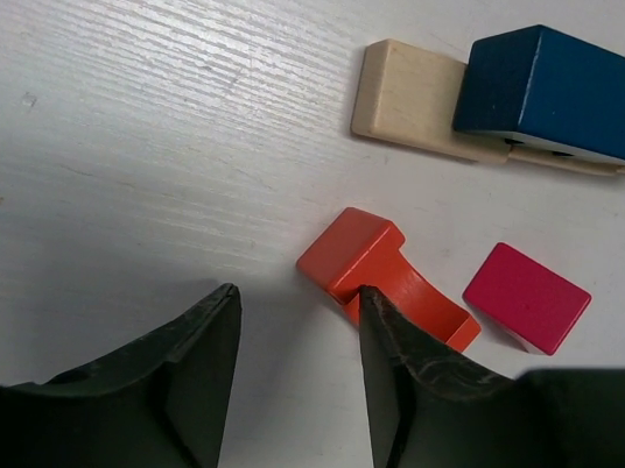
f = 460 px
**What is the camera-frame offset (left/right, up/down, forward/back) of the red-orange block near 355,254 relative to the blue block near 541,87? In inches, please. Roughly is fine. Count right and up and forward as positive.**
[-2, -2, +1]

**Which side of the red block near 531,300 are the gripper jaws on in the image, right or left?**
left

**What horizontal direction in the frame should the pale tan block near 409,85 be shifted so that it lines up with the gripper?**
left

